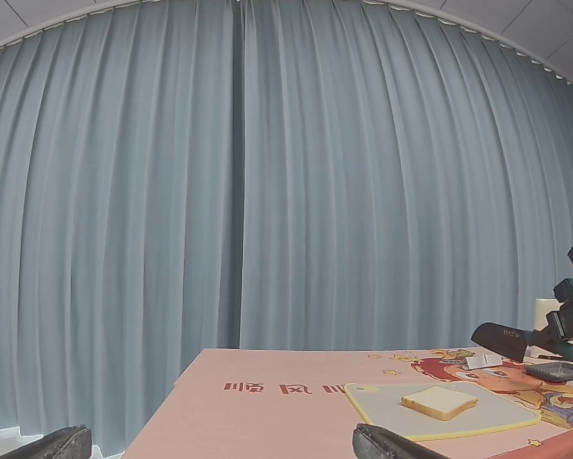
**Question:** Is pixel 380,82 nearer to the point the photo was taken from than pixel 199,159? Return a boolean.
**Answer:** False

**Question:** I need to know: is pixel 400,75 over 300 centimeters from the camera? Return a boolean.
**Answer:** False

**Question:** Give the depth of pixel 43,302 relative to the camera. Answer in cm.
**Answer:** 107 centimeters

**Question:** Compare the depth of pixel 291,408 and pixel 445,428; which is closer to the camera?
**Answer:** Pixel 445,428

